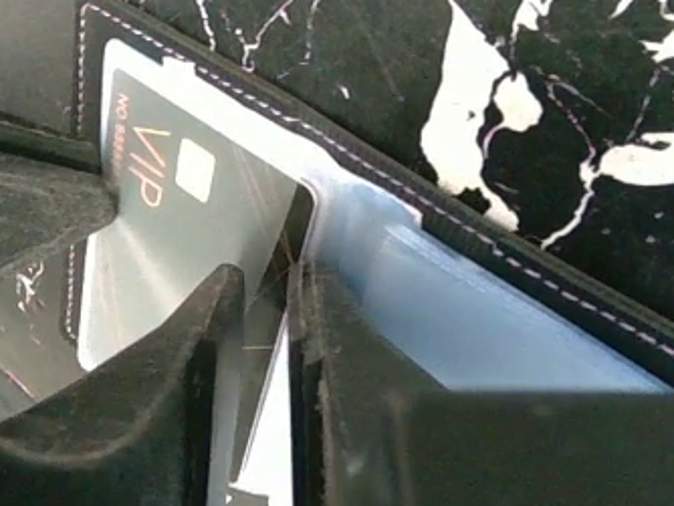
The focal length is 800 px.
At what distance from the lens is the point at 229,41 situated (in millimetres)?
143

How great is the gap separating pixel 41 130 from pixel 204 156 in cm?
4.0

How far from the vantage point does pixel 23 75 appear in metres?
0.19

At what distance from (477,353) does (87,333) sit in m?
0.12

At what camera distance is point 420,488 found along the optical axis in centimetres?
3.6

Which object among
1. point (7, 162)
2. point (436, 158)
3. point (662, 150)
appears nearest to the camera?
point (662, 150)

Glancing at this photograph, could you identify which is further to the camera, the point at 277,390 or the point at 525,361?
the point at 277,390

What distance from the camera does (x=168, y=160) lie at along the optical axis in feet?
0.54

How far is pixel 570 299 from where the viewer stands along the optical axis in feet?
0.41

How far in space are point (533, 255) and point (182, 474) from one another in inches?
2.85

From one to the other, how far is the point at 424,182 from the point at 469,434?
0.10 m

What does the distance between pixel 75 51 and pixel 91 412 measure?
0.12 metres

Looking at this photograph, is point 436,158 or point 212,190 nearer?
point 436,158

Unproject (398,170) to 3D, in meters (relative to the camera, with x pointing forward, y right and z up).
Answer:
(0.133, 0.010, 0.014)

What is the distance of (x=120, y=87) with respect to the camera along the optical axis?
164 mm

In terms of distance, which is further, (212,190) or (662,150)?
(212,190)

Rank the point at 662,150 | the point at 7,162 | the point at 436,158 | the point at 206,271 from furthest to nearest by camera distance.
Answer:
the point at 206,271 → the point at 7,162 → the point at 436,158 → the point at 662,150

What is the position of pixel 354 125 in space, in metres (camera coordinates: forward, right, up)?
(0.135, 0.003, 0.022)

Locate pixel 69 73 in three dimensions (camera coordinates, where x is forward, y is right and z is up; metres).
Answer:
(0.177, -0.061, 0.041)

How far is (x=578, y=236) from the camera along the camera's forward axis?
12.0 cm

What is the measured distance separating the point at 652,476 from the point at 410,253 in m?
0.11

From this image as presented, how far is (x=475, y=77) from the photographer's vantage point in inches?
4.63

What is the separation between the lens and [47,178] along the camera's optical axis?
159 millimetres
